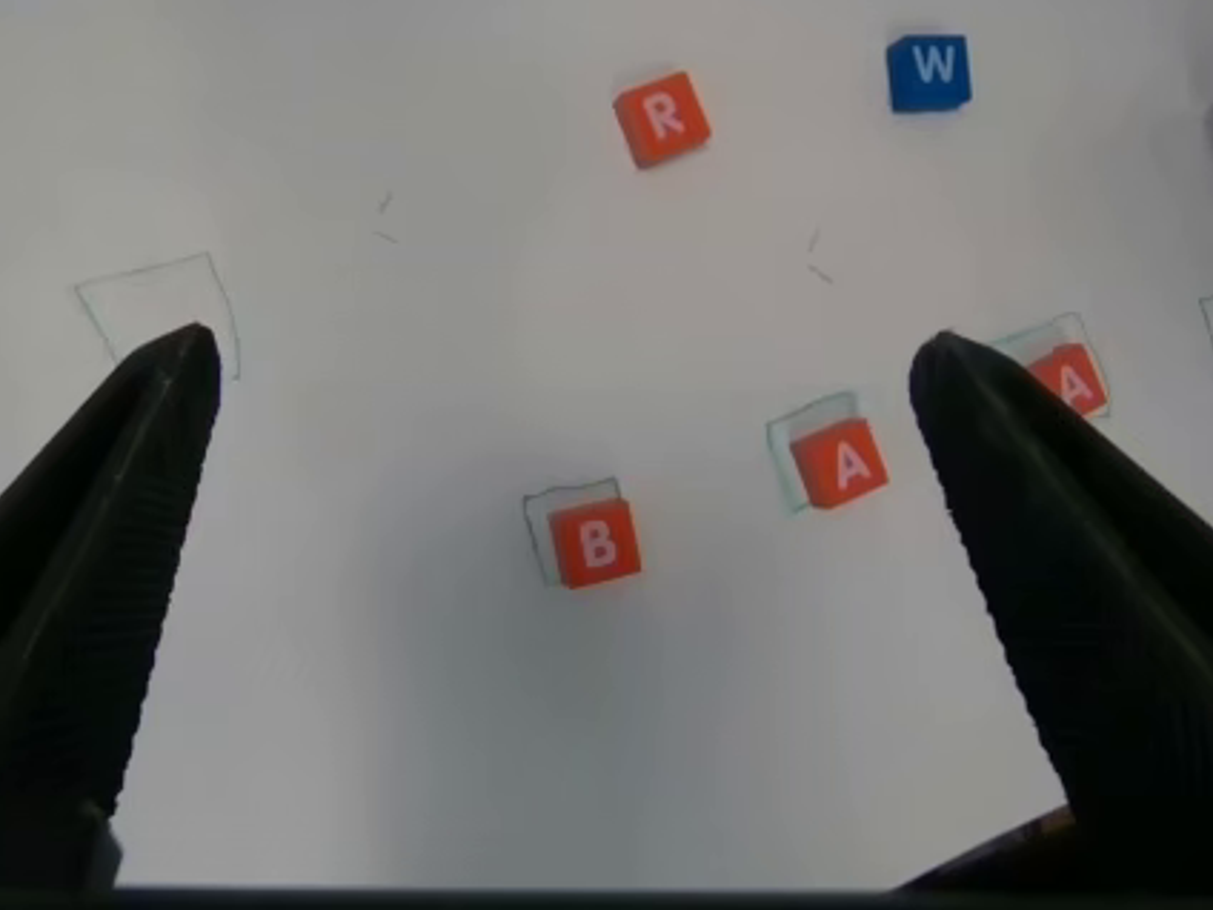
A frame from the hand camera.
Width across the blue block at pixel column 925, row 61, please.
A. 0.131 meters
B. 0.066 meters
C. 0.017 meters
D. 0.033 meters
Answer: D
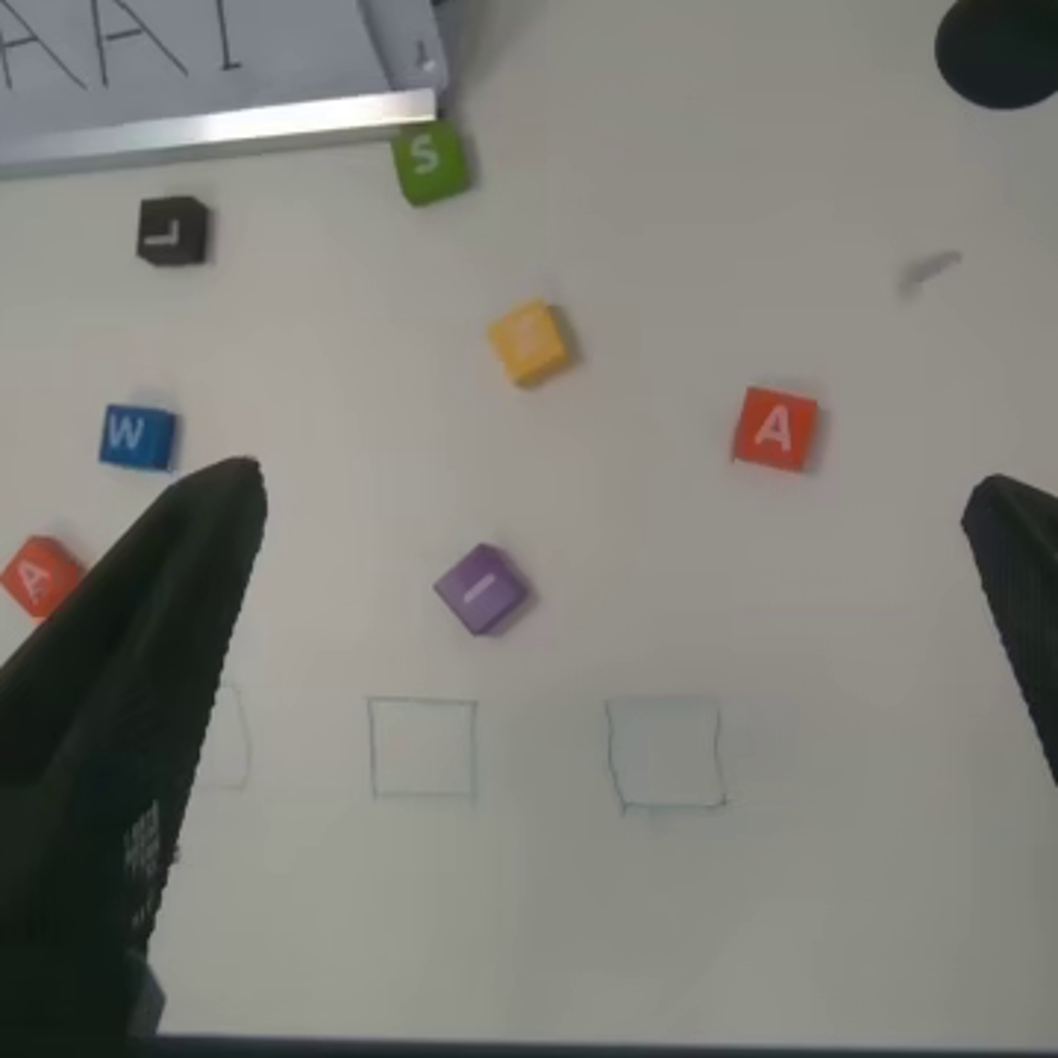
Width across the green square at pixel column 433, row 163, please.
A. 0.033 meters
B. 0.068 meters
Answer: A
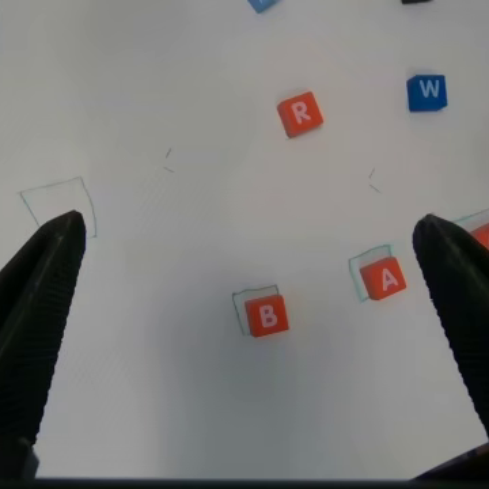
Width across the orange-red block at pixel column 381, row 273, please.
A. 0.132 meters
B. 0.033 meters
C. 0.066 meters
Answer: B
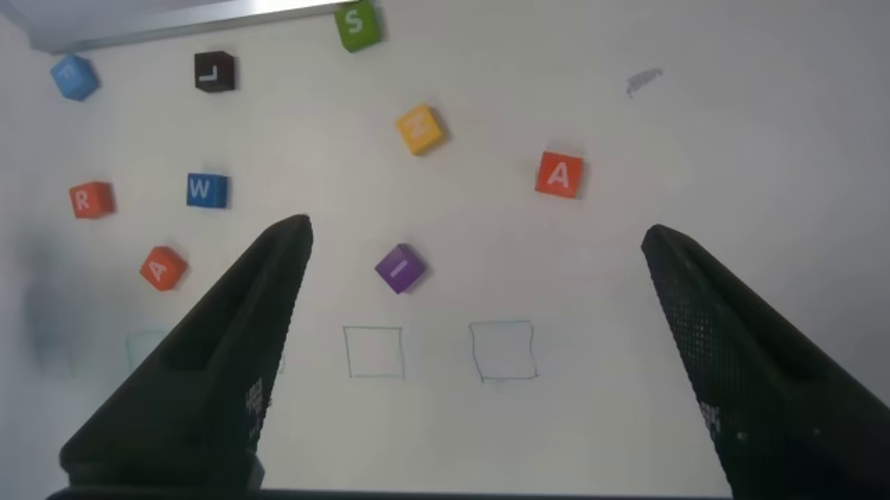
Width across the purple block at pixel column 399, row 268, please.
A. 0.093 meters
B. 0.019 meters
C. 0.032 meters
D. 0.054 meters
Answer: C
